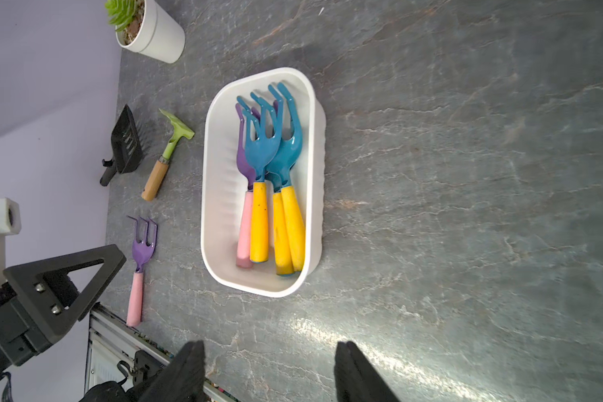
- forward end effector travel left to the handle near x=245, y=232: 0.254 m
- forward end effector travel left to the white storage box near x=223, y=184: 0.298 m
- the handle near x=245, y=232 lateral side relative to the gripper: Left
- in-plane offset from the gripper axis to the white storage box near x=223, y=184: 0.064 m to the left; 0.058 m down
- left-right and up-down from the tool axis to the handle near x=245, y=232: 0.032 m to the left; 0.106 m down
